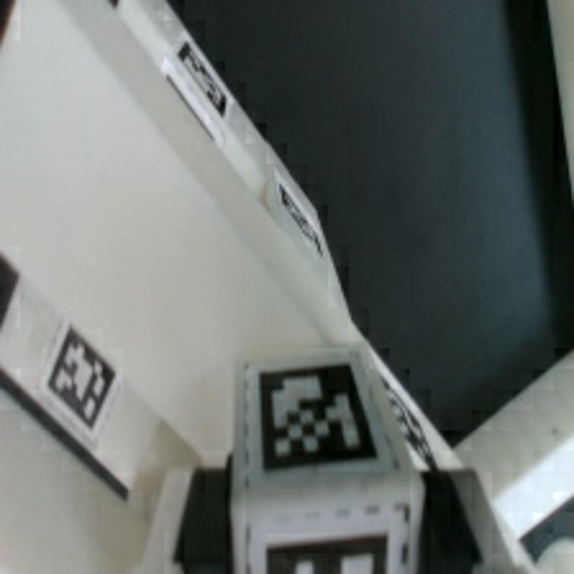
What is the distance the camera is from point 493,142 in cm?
19.2

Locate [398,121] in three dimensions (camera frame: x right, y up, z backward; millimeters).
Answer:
(49, 42, -186)

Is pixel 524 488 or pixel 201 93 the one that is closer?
pixel 201 93

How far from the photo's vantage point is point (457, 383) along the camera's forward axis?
21.7 centimetres

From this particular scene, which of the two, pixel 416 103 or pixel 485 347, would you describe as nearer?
pixel 416 103

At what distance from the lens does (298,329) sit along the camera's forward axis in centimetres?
10.8

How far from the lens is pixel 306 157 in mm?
186

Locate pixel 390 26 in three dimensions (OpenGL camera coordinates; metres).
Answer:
(0.044, 0.063, -0.178)

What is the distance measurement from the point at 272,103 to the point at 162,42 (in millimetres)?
50

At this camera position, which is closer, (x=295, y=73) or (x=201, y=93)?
(x=201, y=93)

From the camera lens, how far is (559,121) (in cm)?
19.2

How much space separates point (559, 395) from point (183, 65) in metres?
0.206

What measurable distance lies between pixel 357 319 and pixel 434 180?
5.2 centimetres

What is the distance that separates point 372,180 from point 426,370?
67mm

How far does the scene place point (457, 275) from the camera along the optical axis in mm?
204

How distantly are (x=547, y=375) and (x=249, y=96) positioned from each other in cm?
17.8

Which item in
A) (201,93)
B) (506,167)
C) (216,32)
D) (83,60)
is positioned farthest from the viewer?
(506,167)

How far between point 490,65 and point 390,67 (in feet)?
0.152

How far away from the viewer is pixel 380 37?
178 mm

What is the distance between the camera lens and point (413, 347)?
0.211 meters

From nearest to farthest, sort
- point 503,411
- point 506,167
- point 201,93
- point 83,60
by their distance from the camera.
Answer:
point 83,60 < point 201,93 < point 506,167 < point 503,411

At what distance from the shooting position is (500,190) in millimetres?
197

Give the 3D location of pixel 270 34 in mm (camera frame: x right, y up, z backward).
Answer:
(-9, 60, -174)
